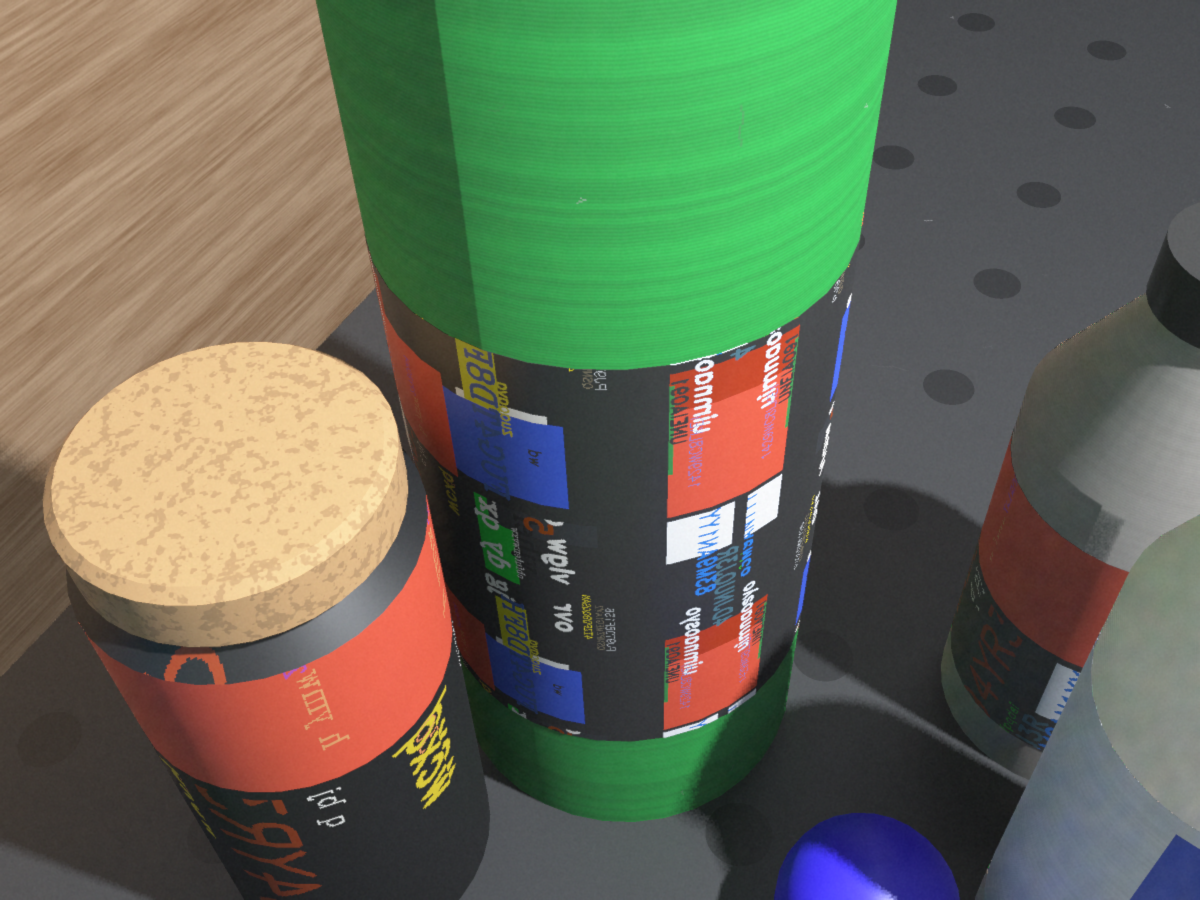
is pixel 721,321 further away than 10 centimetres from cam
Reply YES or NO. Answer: YES
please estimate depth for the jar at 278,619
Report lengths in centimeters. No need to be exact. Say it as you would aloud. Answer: nineteen centimetres
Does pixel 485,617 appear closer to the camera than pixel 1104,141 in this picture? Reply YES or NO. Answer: YES
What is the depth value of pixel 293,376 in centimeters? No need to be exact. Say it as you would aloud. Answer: twenty-one centimetres
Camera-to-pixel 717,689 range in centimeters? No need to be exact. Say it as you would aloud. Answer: twenty-seven centimetres
